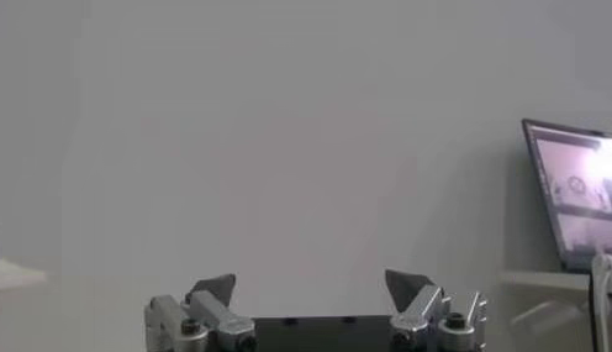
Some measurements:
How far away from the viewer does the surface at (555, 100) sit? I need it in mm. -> 748
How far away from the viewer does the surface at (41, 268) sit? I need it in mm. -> 514
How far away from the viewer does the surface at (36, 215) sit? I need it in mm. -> 523
